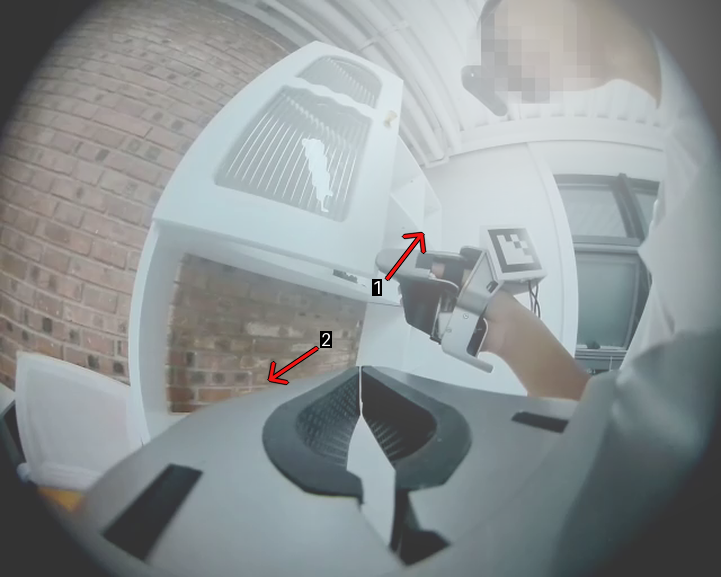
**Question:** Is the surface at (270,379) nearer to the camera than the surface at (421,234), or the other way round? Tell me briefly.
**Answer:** It's the surface at (270,379).

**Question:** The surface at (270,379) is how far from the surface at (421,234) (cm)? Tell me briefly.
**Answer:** About 81.8 cm, straight-line.

